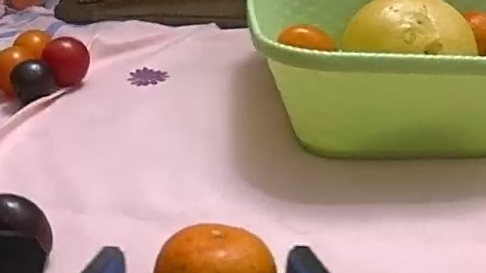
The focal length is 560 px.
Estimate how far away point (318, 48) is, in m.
0.300
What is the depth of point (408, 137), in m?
0.231
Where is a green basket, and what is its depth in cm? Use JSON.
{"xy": [350, 105], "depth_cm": 22.2}
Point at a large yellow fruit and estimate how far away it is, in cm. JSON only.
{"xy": [401, 20], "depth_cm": 23.6}
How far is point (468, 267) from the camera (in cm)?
17.4
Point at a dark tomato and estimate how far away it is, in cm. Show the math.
Position in the image: (67, 57)
Opposite edges: (54, 39), (82, 80)
Apparent size = √((82 − 54)² + (80 − 39)²) = 50 px
Actual size ≈ 3.0 cm
Depth = focal length × actual size ÷ apparent size = 560 × 3.0 ÷ 50 = 33.6 cm
